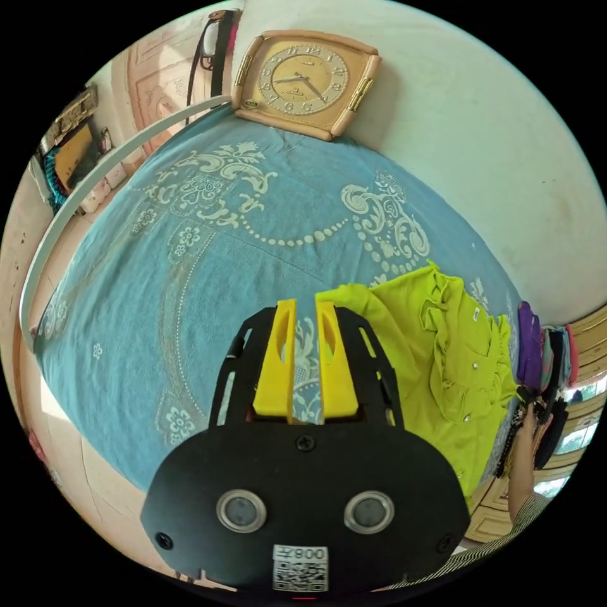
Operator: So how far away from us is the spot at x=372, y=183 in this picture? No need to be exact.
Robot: Roughly 0.42 m.
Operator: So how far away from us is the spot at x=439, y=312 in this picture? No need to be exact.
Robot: Roughly 0.30 m.
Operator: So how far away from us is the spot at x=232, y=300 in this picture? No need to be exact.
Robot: Roughly 0.26 m.
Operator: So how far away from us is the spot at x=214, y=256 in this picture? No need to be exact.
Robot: Roughly 0.27 m.
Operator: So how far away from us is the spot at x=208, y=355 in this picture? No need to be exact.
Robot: Roughly 0.23 m.
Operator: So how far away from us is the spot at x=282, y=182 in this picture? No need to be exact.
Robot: Roughly 0.34 m.
